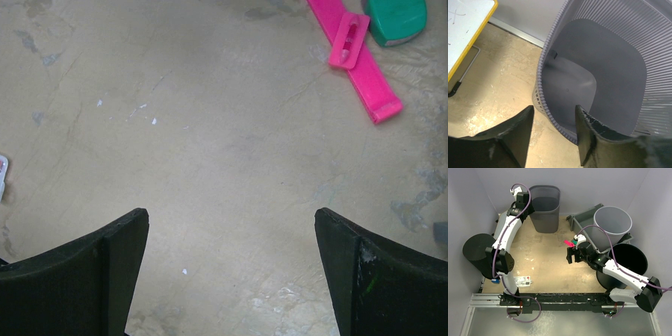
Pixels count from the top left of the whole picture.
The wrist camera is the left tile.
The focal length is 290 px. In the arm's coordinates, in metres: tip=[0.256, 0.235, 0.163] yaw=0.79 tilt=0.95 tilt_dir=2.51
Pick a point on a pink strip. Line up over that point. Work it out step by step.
Pink strip: pixel (374, 86)
Going straight down, the gripper lands at: (263, 204)
Gap right in the picture ≈ 0.104 m
Gap up in the picture ≈ 0.108 m
Picture right, in the arm's axes = (cos(yaw), sin(yaw)) = (cos(0.79), sin(0.79)) = (0.704, 0.710)
Picture up, in the arm's axes = (-sin(yaw), cos(yaw)) = (-0.710, 0.704)
Move = gap right * picture right + gap up * picture up = 0.104 * (0.704, 0.710) + 0.108 * (-0.710, 0.704) = (-0.003, 0.150) m
New position = tip + move = (0.256, 0.235) + (-0.003, 0.150) = (0.253, 0.385) m
Distance to move = sqrt((-0.003)^2 + 0.150^2) = 0.150 m
Lined up already (within 0.02 m)? 0.150 >= 0.02, so no
